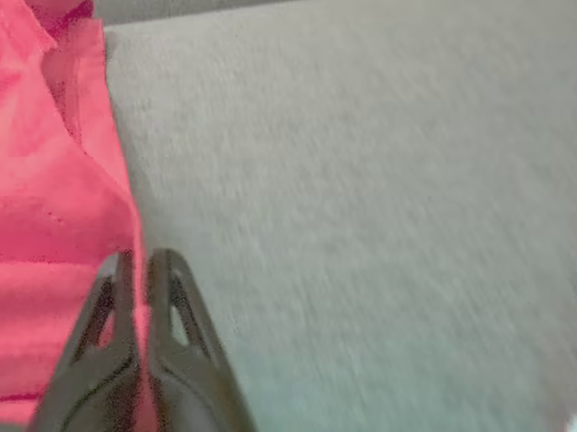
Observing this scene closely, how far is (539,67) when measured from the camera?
0.225 meters

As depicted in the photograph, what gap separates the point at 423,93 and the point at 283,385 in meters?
0.115

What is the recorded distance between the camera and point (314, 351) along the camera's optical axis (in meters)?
0.147

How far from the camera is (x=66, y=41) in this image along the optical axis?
0.213m

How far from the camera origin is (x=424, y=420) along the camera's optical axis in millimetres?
139

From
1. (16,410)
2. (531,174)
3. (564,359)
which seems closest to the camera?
(16,410)

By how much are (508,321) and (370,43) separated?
11.8 cm

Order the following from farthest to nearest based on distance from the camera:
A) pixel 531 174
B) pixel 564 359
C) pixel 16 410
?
pixel 531 174, pixel 564 359, pixel 16 410

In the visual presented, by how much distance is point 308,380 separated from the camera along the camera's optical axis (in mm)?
142

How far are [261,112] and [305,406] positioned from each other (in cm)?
10.1

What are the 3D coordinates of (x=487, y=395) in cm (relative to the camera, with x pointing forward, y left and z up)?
(14.4, -4.1, -3.9)

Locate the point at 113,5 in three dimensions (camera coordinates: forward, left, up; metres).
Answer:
(0.380, 0.112, 0.137)

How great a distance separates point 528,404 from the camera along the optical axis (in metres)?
0.144

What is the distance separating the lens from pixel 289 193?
0.180 meters

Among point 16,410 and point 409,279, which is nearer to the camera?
point 16,410

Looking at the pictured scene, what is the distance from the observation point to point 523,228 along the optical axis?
0.176 m

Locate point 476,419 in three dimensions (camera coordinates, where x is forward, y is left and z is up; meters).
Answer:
(0.141, -0.038, -0.043)

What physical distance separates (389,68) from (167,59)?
78mm

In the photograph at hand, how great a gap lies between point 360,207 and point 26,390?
0.100 metres

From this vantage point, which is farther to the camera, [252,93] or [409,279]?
[252,93]

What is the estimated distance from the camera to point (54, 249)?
14.6 centimetres

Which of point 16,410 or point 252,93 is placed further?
point 252,93
